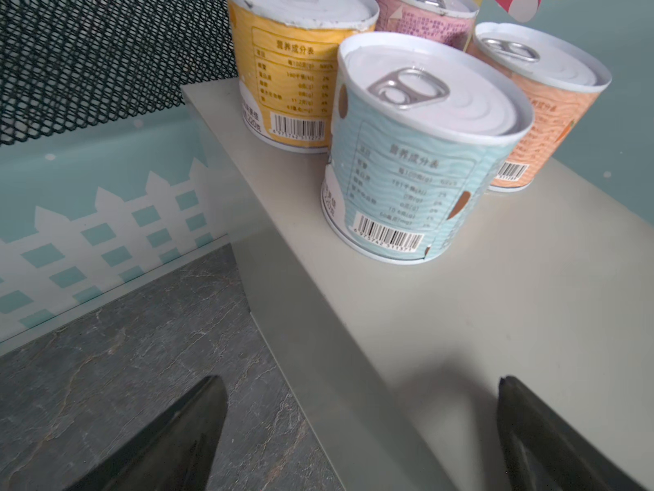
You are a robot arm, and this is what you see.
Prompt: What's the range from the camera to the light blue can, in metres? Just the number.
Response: 0.089

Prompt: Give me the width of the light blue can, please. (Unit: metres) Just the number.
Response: 0.064

